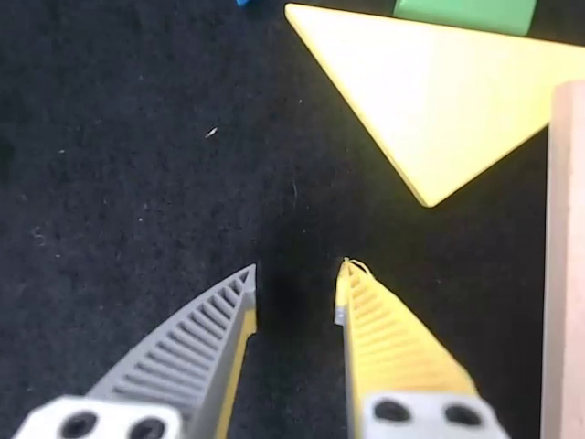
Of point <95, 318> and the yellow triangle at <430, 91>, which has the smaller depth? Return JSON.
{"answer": "yellow triangle at <430, 91>"}

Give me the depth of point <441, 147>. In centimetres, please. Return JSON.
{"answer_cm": 11.3}

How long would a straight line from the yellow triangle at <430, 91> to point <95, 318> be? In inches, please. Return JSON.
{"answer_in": 4.8}

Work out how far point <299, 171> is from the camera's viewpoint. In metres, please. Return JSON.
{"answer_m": 0.124}

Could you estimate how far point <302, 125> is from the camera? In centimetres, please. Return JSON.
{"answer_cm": 12.3}

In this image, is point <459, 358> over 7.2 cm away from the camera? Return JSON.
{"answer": true}

